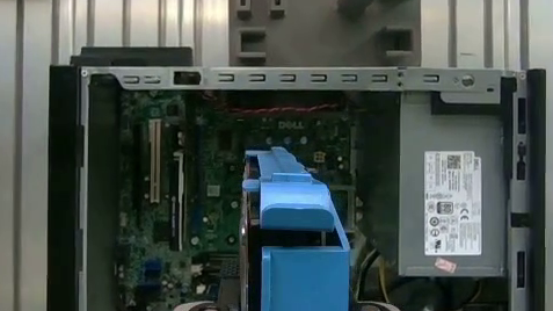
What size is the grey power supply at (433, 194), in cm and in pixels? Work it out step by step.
Real size ≈ 13.2 cm
Edges: (432, 276), (435, 99)
Size in pixels = √((435 - 432)² + (276 - 99)²) = 177 px
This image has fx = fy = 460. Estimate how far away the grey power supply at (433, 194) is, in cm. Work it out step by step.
Depth = focal length · real size / size in pixels = 460 · 13.2 / 177 = 34.3 cm
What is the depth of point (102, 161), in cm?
39.0
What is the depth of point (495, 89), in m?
0.332
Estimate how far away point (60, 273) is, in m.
0.329
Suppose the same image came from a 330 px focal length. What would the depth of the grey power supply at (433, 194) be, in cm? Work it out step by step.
Depth = focal length · real size / size in pixels = 330 · 13.2 / 177 = 24.6 cm
